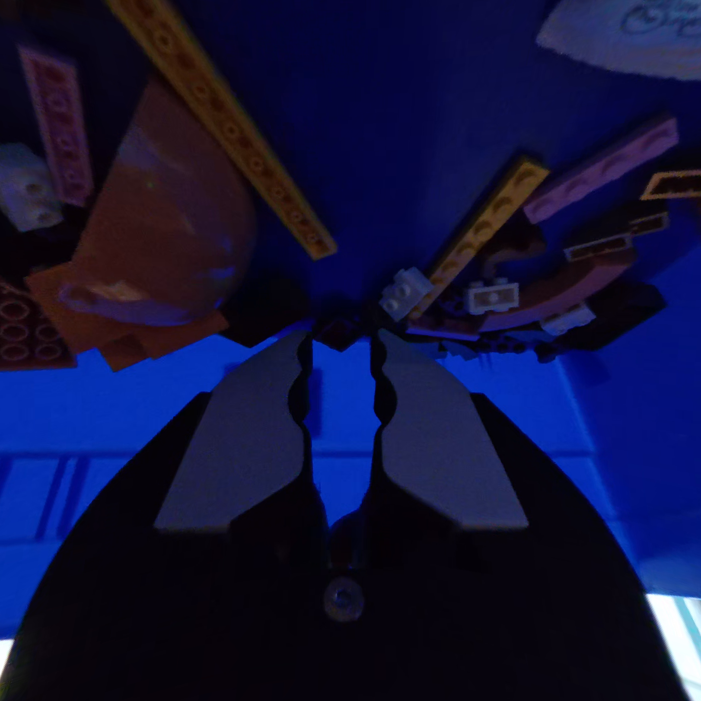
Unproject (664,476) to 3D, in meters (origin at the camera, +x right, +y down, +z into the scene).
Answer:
(0.112, 0.045, 0.125)

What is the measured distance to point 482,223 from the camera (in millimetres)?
99

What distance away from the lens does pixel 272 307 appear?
0.124 metres

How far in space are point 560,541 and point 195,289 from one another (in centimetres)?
9.2

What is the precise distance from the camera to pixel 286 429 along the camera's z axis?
8.1 centimetres

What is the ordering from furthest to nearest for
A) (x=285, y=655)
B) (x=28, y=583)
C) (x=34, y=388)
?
(x=34, y=388) > (x=28, y=583) > (x=285, y=655)

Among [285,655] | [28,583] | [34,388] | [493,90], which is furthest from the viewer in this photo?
[34,388]

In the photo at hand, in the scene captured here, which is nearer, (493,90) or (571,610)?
(571,610)

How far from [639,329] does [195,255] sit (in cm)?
15.4

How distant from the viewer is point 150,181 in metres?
0.069

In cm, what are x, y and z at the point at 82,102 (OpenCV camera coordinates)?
(-5.4, -4.9, 7.0)

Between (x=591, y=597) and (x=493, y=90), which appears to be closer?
(x=591, y=597)

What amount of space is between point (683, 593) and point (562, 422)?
6.6cm

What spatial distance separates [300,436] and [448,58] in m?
0.082

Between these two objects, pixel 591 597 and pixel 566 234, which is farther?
pixel 566 234

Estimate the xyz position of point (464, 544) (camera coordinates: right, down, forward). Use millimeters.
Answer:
(20, 35, 62)

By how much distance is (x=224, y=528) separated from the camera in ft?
0.199

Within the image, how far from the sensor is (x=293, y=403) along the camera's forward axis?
93 mm

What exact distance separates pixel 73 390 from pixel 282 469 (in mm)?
104

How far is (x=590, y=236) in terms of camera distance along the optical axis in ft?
0.339

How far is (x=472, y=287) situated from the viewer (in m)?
0.119

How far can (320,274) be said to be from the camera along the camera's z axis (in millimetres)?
118
